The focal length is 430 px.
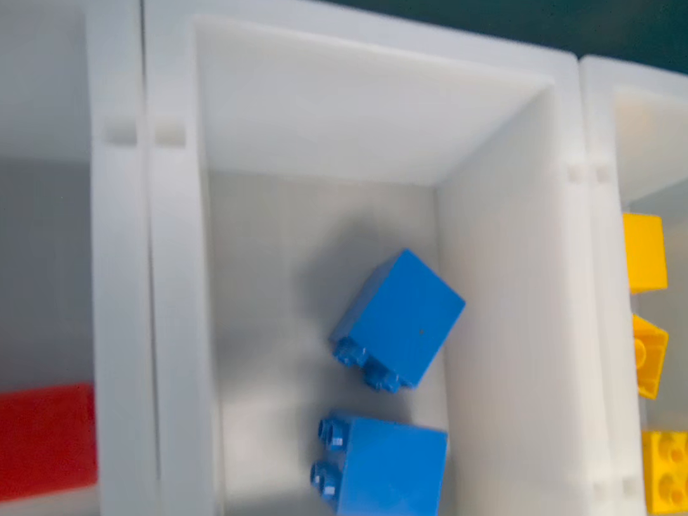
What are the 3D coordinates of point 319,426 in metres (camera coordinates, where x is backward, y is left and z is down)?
(-0.162, 0.009, 0.062)

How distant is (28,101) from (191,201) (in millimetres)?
66

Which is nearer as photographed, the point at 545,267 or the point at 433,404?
the point at 545,267

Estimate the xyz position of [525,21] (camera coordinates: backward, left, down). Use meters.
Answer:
(-0.226, -0.094, -0.113)

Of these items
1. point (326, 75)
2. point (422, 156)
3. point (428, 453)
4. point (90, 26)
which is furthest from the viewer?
point (422, 156)

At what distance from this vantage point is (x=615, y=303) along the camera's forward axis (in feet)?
0.391

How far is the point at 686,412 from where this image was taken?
0.192 metres

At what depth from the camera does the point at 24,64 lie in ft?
0.382

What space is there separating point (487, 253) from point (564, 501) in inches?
3.18

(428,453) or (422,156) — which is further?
(422,156)

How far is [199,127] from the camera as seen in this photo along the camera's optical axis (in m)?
0.105

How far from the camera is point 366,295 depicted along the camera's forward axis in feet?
0.528

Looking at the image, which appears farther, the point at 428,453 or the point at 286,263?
the point at 286,263

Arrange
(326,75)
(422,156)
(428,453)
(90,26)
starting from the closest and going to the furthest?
(90,26)
(326,75)
(428,453)
(422,156)

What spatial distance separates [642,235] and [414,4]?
144 millimetres

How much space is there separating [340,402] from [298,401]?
1.7 cm

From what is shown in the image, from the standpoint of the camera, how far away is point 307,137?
0.152m

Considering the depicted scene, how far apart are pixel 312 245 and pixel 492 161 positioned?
0.248 ft

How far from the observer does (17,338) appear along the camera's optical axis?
0.502 feet

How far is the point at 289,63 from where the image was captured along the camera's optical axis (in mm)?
118

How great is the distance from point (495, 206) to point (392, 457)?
3.58 inches

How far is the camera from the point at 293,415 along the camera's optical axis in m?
0.165

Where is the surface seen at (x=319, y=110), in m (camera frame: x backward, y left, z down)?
(-0.137, 0.007, -0.042)
